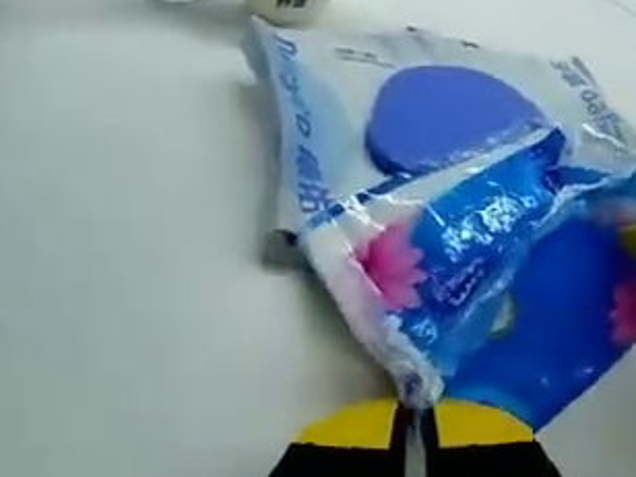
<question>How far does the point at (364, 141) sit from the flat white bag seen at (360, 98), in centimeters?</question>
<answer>2.5 centimeters</answer>
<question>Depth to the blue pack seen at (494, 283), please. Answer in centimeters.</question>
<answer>About 13.6 centimeters.</answer>
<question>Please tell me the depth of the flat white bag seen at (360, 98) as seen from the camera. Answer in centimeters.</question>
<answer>Roughly 19.6 centimeters.</answer>
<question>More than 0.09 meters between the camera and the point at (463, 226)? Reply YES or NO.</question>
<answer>YES</answer>
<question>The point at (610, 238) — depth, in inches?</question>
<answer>5.8 inches or so.</answer>
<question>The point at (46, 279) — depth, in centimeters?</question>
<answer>That's 14.1 centimeters.</answer>
